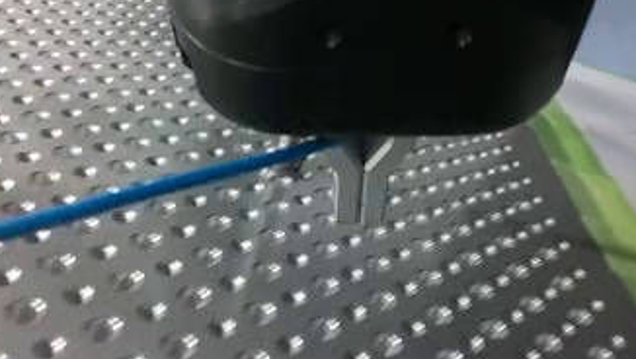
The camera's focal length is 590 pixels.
Comparing pixel <283, 358> and pixel <24, 79>, the smaller distance from the camera belongs to pixel <283, 358>.
From pixel <283, 358> to pixel <194, 260> it is 45mm.
Pixel <398, 340> lies at roughly 185mm from the camera.
When pixel <570, 147> and pixel <441, 160> are compared by camera distance, the farther is pixel <570, 147>.
The camera depth at pixel <55, 112> is 243mm.
A straight line from pixel <570, 147> to pixel <398, 340> would be 262mm long.
